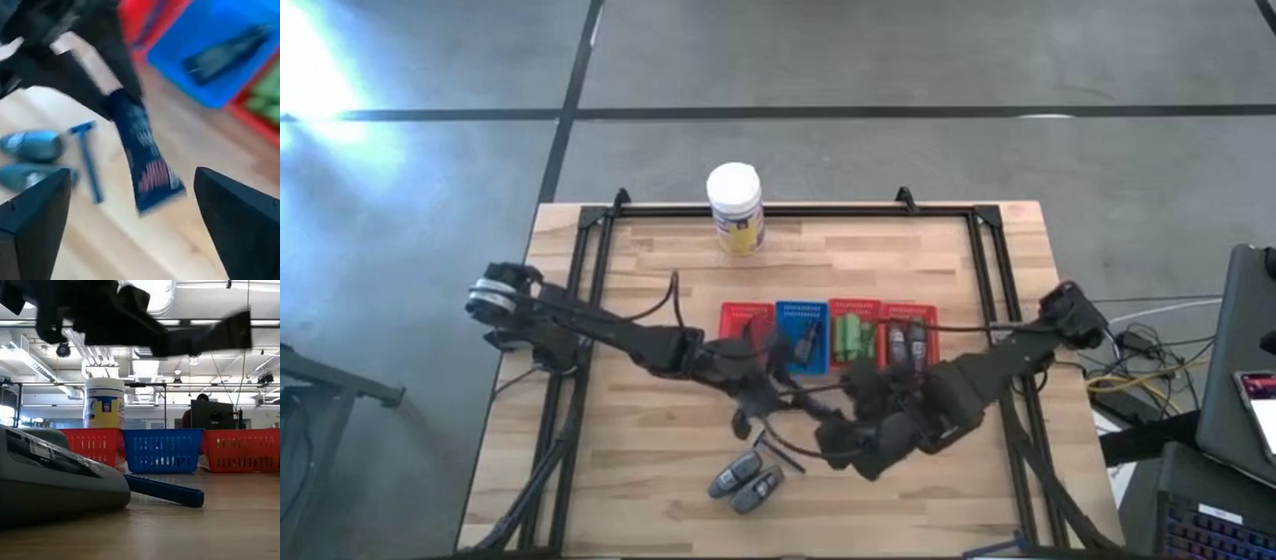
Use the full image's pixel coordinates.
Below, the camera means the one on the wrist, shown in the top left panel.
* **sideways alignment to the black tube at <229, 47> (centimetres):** right 13.5
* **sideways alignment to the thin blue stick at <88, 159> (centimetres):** left 4.8
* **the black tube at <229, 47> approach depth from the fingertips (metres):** 0.247
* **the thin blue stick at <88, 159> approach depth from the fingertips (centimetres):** 23.2
